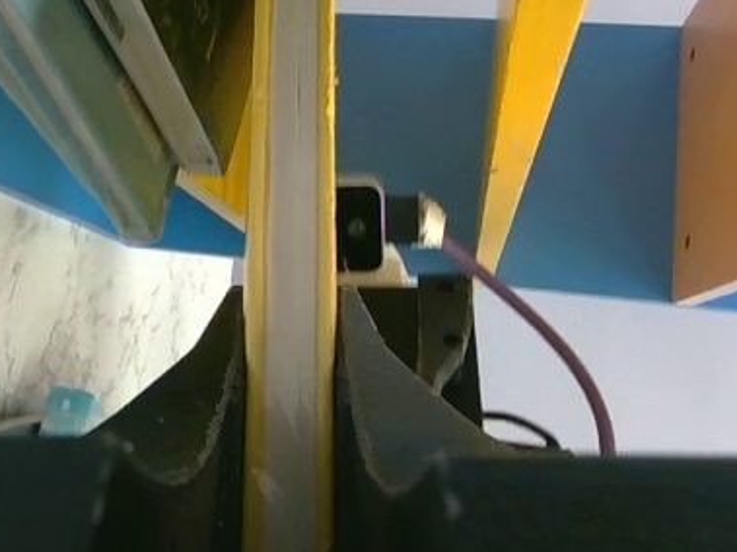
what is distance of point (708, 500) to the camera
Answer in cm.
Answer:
3.5 cm or so.
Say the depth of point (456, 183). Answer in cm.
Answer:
I'd say 43.5 cm.
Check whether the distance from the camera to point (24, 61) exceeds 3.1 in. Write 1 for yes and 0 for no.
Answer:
1
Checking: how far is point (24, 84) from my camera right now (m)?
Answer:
Roughly 0.148 m.
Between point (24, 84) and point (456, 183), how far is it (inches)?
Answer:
Around 12.2 in, point to point.
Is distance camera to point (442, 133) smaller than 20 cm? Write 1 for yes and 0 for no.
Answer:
0
